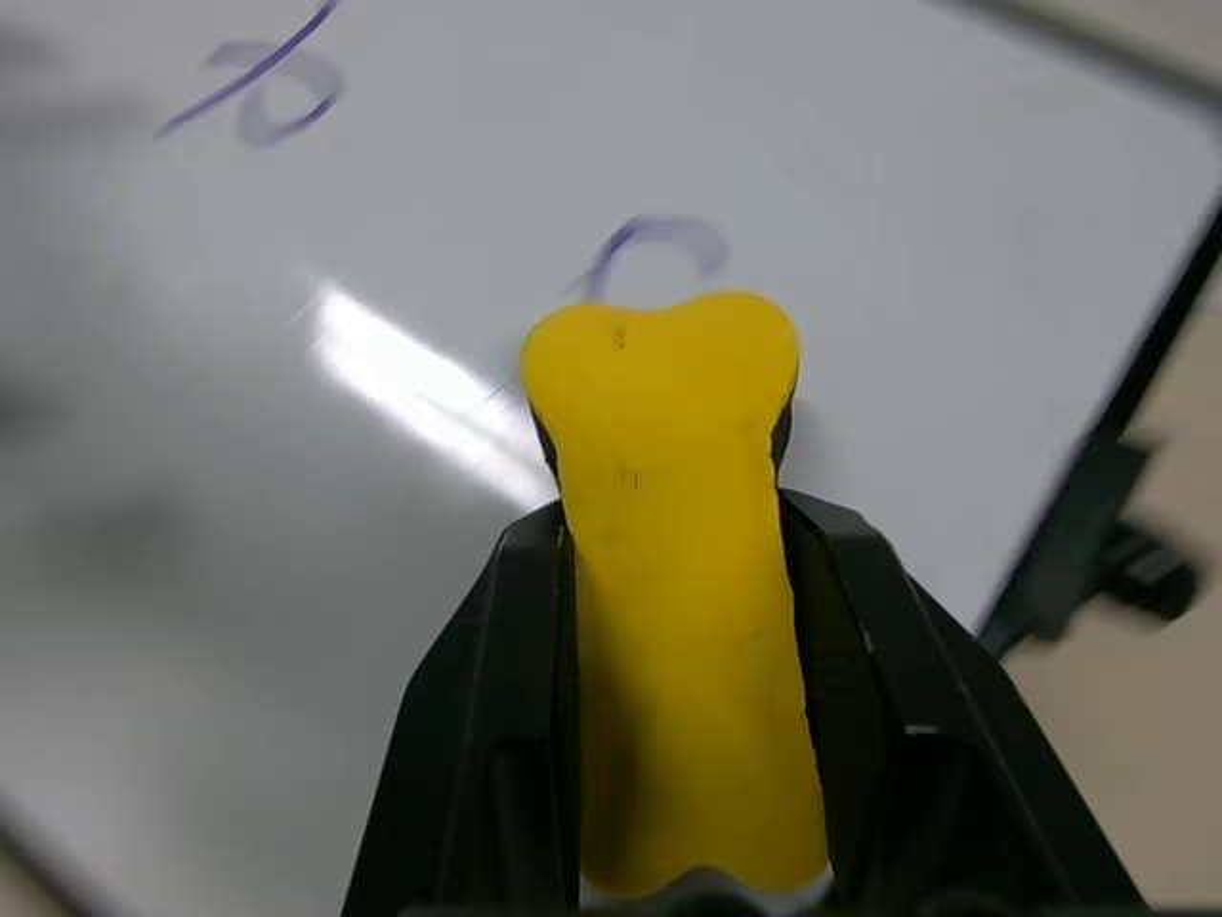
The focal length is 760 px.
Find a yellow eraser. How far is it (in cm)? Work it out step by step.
Location: (673, 575)
Opposite edges: (656, 310), (692, 869)
Apparent span = √((692 − 656)² + (869 − 310)²) = 560 px
Actual span ≈ 6.7 cm
Distance from the camera = focal length × actual span ÷ apparent span = 760 × 6.7 ÷ 560 = 9.1 cm
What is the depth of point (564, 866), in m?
0.071
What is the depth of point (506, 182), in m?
0.142
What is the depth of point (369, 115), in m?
0.149
